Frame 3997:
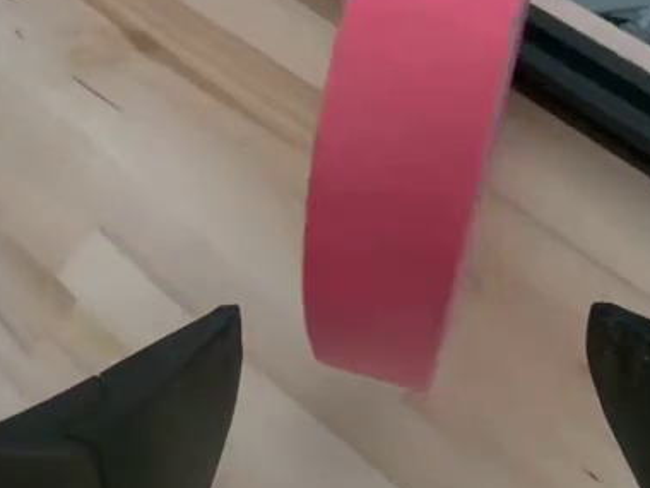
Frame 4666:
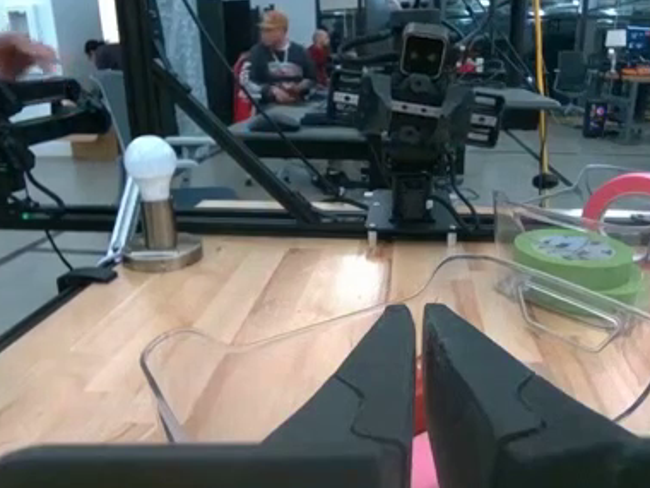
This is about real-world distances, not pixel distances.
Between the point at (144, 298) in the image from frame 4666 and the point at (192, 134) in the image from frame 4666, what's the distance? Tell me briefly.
About 26.0 centimeters, straight-line.
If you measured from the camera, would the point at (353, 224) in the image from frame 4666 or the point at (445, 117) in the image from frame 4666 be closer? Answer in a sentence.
The point at (445, 117) in the image from frame 4666 is nearer.
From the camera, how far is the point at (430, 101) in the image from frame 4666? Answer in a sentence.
It's 58.0 centimeters away.
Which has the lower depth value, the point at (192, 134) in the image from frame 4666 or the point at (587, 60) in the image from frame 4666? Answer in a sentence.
That's the point at (192, 134) in the image from frame 4666.
